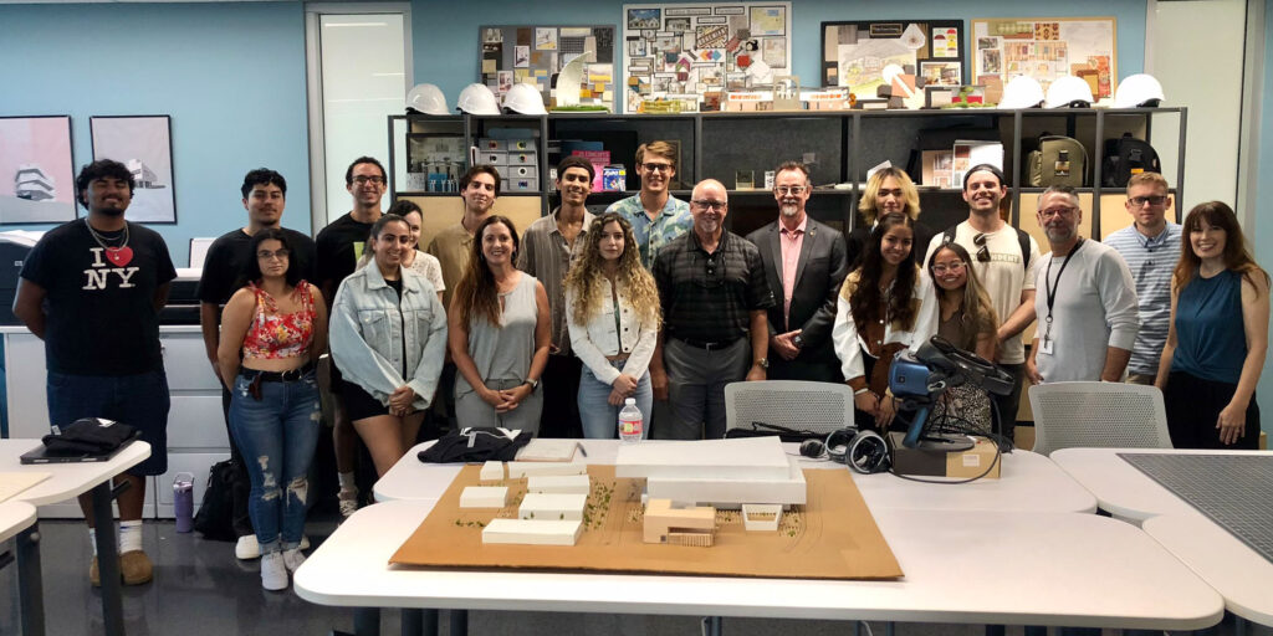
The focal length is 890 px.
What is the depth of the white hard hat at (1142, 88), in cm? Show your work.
Edge pixels: (1113, 100), (1165, 97)
Real size ≈ 29.3 cm
Apparent size = √((1165 - 1113)² + (100 - 97)²) = 52 px
Distance = focal length × real size / apparent size = 890 × 29.3 / 52 = 501.5 cm
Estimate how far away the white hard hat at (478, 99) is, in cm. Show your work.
Edge pixels: (456, 105), (499, 105)
Real size ≈ 24.9 cm
Apparent size = 499 - 456 = 43 px
Distance = focal length × real size / apparent size = 890 × 24.9 / 43 = 515.4 cm
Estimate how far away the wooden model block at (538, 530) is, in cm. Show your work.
Edge pixels: (482, 531), (579, 534)
Real size ≈ 19.6 cm
Apparent size = √((579 - 482)² + (534 - 531)²) = 97 px
Distance = focal length × real size / apparent size = 890 × 19.6 / 97 = 179.8 cm
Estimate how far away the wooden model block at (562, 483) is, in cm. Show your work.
Edge pixels: (526, 484), (590, 484)
Real size ≈ 15.1 cm
Apparent size = 590 - 526 = 64 px
Distance = focal length × real size / apparent size = 890 × 15.1 / 64 = 210.0 cm
